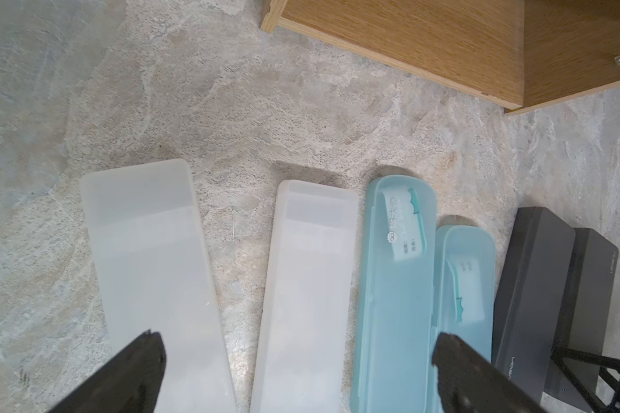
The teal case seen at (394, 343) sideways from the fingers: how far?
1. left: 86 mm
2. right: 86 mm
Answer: 2.
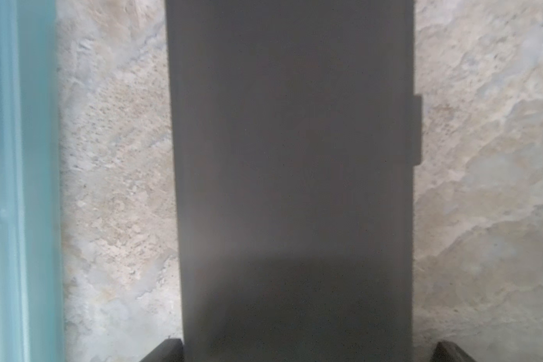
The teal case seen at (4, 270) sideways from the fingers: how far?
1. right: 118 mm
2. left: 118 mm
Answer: 2.
